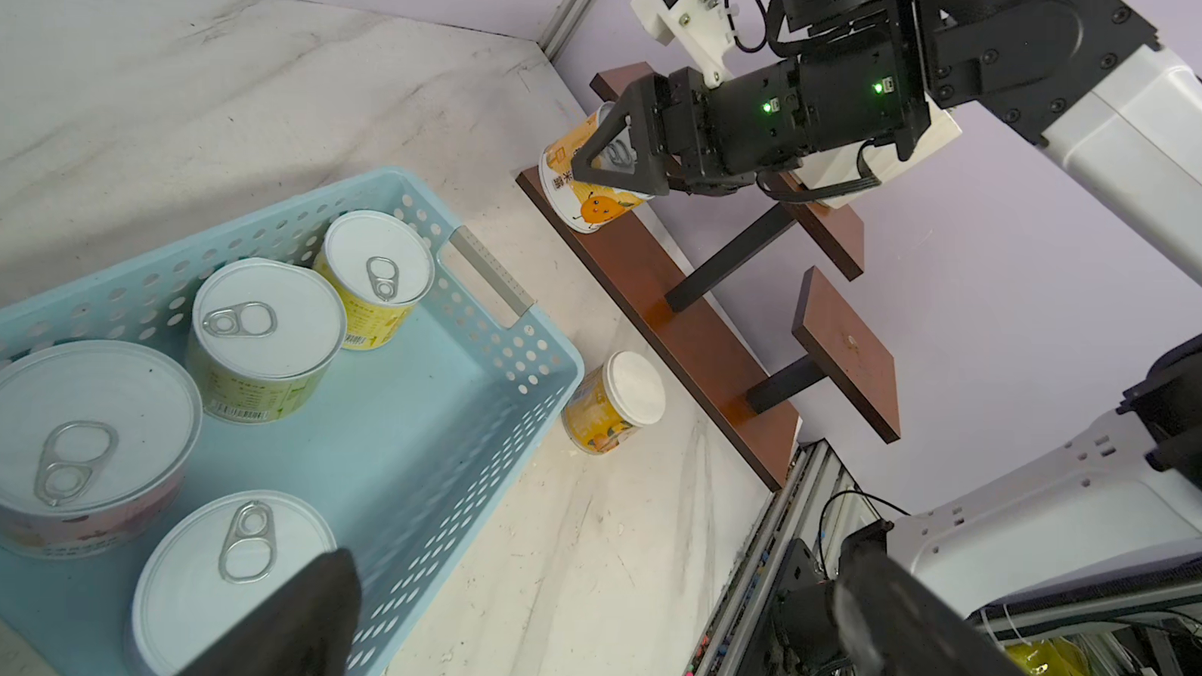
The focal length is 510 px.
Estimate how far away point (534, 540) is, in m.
0.393
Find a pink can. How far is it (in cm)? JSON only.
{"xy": [78, 428], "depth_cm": 21.8}
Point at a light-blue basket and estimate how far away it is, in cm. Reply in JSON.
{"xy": [421, 425], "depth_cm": 38.0}
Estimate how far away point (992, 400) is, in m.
0.637
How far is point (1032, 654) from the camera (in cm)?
68.2
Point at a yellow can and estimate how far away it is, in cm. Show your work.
Location: (376, 261)
Opposite edges: (337, 290), (430, 254)
Apparent span = sqrt((430 - 337)^2 + (290 - 254)^2) = 100 px
Actual span ≈ 7.2 cm
Distance = focal length * actual span / apparent span = 510 * 7.2 / 100 = 36.7 cm
